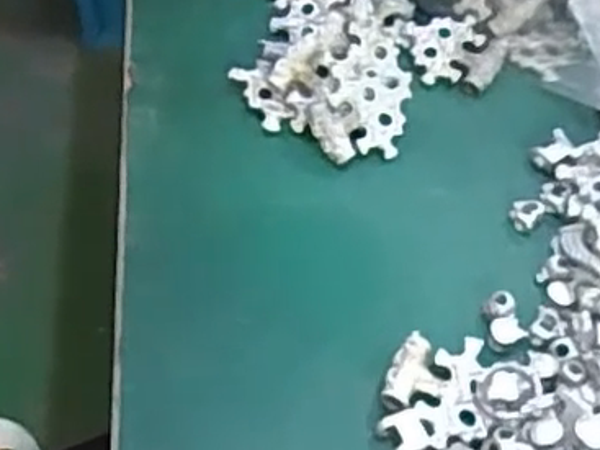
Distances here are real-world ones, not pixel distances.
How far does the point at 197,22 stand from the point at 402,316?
0.569ft

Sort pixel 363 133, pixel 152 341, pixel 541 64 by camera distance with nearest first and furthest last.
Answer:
pixel 152 341 → pixel 363 133 → pixel 541 64

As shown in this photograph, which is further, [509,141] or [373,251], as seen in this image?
[509,141]

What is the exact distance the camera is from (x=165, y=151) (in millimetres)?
406

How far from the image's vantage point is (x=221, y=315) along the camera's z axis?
35.0 centimetres

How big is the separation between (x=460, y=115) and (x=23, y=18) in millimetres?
1091

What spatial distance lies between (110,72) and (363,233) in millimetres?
1067

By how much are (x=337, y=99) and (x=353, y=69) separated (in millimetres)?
18

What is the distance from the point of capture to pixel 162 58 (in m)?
0.43

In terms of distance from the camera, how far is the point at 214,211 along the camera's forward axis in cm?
38.4

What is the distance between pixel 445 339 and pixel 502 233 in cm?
5.8

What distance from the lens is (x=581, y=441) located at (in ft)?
1.01

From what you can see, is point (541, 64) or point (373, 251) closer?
point (373, 251)

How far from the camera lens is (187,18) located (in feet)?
1.48

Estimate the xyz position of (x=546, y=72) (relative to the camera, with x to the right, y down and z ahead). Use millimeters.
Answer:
(108, -67, 440)

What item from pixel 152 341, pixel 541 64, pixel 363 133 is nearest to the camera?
pixel 152 341

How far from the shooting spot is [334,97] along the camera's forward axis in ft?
1.33

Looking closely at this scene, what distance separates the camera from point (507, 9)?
441mm

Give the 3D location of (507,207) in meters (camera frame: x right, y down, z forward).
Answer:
(0.081, -0.007, 0.394)

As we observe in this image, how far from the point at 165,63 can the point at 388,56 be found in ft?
0.31

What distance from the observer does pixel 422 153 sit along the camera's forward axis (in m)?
0.41

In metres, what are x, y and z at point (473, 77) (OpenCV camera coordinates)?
(0.074, -0.063, 0.431)
